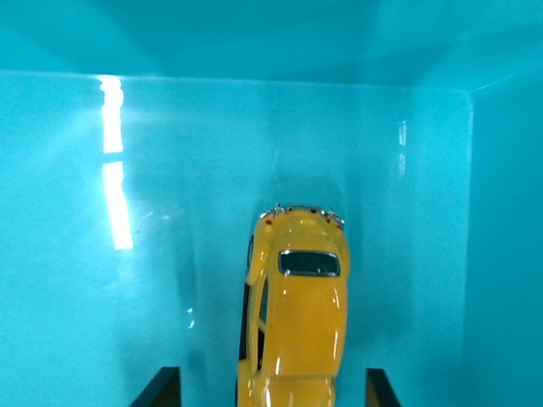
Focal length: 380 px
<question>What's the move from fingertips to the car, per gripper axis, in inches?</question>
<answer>Right: 0.4 inches; up: 1.3 inches; back: 0.5 inches.</answer>
